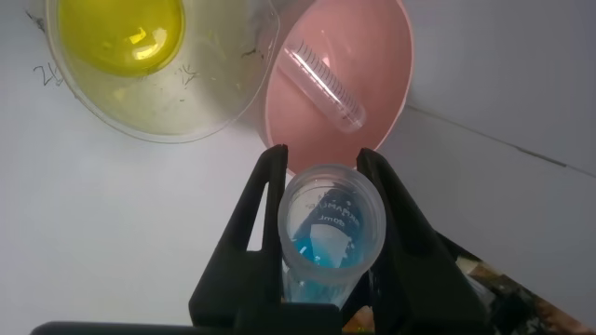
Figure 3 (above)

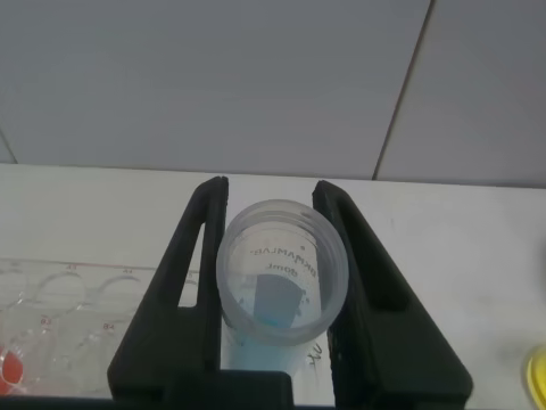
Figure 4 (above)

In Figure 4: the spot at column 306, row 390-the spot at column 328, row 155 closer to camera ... spot at column 306, row 390
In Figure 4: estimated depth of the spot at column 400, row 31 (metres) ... 0.300
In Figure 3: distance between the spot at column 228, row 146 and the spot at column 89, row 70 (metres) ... 0.117
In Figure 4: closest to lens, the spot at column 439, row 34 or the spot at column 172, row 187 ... spot at column 439, row 34
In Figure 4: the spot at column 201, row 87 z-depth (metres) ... 0.331
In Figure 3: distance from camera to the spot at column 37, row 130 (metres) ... 0.181
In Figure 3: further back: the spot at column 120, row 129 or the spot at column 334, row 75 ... spot at column 334, row 75
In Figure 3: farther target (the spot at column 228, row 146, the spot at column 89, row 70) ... spot at column 228, row 146
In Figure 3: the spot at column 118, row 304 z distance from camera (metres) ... 0.276
